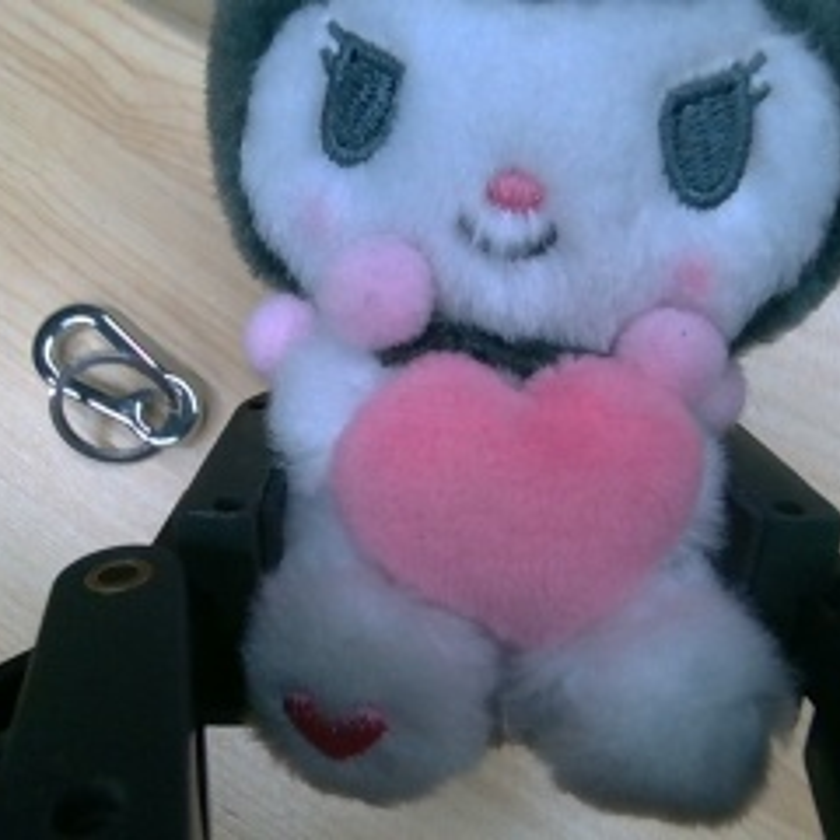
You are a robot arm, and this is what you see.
Viewing this photo upside down, on which side of the plush toy does the silver carabiner appear: left or right? Answer in JSON. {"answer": "right"}
A robot reported the silver carabiner as the more distant object compared with the pink heart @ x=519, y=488. Was that report accurate? Answer in JSON. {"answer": "yes"}
To slide the plush toy horizontally in the image until it touches the silver carabiner, which way does the plush toy move, right or left? Answer in JSON. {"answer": "left"}
If you slide a card upward over the picture from the bottom, which of the plush toy or the silver carabiner disappears later? Answer in JSON. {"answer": "the plush toy"}
